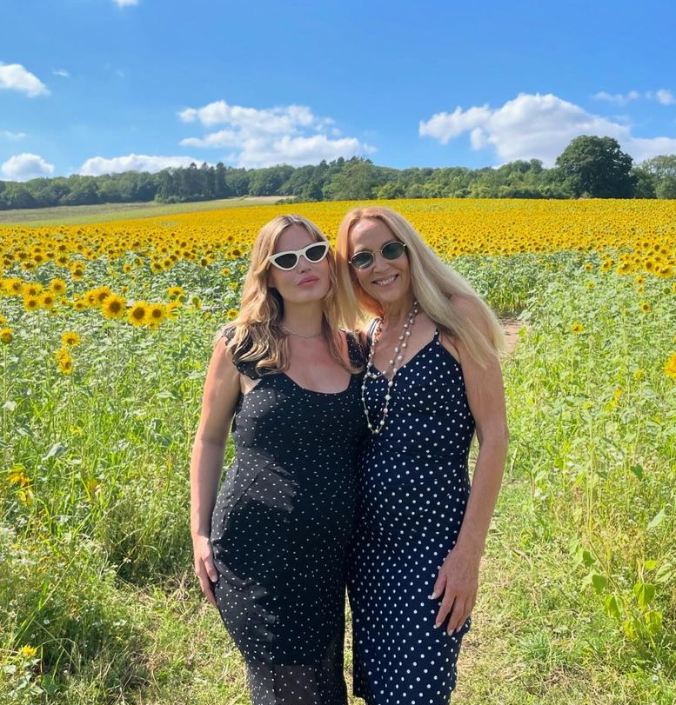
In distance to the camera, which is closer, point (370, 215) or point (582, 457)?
point (370, 215)

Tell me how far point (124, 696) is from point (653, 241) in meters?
13.2

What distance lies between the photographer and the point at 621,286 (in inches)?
271

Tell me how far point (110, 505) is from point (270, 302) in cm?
179

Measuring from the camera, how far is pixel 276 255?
2150mm

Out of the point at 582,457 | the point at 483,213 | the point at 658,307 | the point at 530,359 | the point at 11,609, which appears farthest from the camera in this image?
the point at 483,213

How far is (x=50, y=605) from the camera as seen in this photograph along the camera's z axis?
107 inches

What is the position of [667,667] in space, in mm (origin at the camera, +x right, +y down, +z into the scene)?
(1237, 1182, 2675)

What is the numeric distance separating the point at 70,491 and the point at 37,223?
3229 centimetres

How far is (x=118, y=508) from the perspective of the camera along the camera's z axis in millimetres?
3438

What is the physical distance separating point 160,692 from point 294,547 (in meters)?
1.20

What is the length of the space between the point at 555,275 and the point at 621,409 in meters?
7.86

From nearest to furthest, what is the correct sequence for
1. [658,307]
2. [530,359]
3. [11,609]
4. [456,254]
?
[11,609]
[658,307]
[530,359]
[456,254]

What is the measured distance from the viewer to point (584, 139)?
52.1 m

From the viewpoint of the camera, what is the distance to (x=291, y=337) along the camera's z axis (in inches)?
83.9

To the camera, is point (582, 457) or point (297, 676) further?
point (582, 457)

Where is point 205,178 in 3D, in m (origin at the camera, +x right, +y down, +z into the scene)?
(-11.53, -15.17, 60.63)

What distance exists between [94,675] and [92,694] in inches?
4.1

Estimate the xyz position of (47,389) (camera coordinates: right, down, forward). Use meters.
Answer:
(-1.72, 0.22, 4.09)

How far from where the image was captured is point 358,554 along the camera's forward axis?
2.01 metres

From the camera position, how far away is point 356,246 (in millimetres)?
2171

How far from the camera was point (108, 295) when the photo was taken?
4454 millimetres

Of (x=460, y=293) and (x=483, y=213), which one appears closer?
(x=460, y=293)
